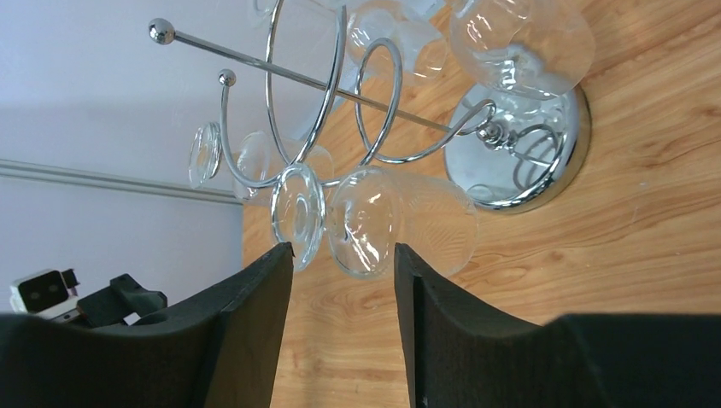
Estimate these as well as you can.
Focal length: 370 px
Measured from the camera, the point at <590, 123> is 30.1 cm away.
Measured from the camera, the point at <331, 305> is 59.3 cm away.
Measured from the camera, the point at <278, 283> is 11.9 cm away.
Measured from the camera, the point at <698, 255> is 23.6 cm away.
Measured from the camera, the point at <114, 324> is 41.4 cm away.
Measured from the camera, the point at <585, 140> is 29.6 cm away.
